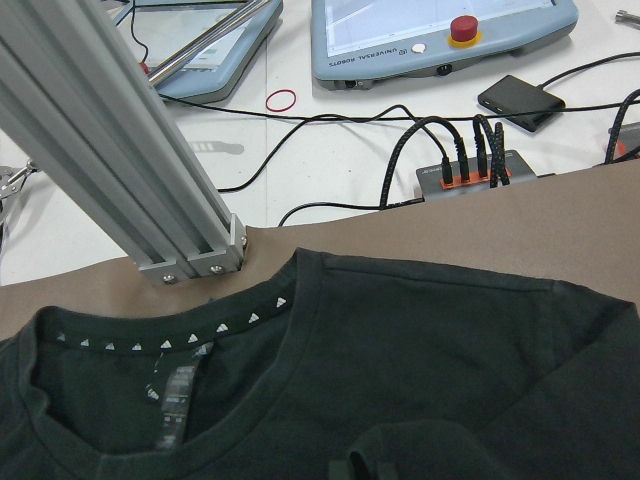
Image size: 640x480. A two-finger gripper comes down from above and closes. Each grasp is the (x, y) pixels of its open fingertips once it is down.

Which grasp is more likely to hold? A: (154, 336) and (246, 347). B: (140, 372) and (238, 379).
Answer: B

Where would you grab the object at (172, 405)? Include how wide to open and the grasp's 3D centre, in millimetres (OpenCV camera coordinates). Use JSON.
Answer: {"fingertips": [[152, 390], [215, 391]], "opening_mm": 38, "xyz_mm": [-76, 84, 254]}

